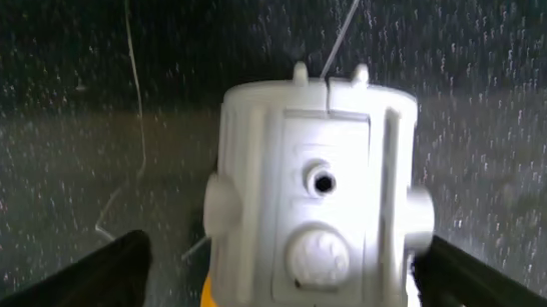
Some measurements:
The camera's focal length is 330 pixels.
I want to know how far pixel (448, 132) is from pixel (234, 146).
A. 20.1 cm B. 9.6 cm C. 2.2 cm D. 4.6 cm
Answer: B
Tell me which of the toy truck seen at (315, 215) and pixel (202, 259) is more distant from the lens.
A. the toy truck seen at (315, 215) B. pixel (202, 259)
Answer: B
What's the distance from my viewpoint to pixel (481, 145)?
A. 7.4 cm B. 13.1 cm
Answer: B
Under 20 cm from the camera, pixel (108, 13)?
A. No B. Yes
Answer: B
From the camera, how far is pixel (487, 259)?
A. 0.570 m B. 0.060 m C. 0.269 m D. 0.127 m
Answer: D
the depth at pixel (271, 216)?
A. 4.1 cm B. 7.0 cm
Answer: B
